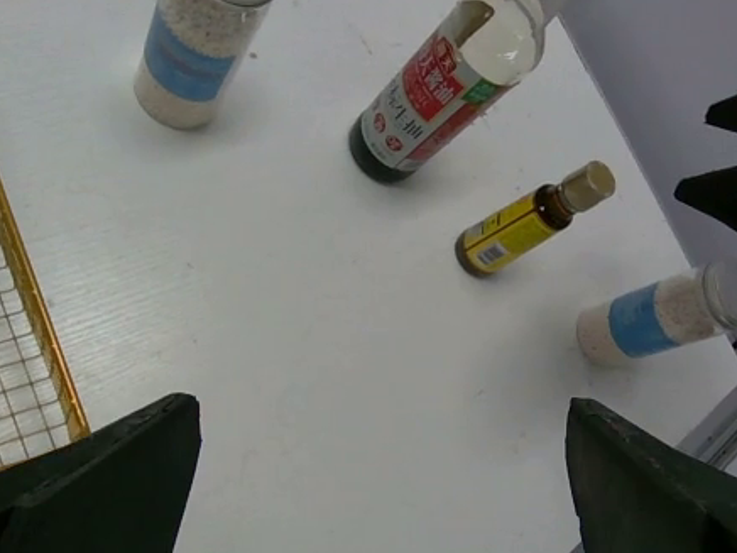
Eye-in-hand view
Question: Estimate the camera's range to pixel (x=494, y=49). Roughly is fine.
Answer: 17 in

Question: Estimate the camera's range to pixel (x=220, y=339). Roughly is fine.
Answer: 18 in

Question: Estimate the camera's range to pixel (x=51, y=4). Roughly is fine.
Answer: 19 in

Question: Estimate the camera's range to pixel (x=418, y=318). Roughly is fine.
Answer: 21 in

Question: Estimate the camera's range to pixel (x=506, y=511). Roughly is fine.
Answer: 20 in

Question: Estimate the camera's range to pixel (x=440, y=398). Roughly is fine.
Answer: 21 in

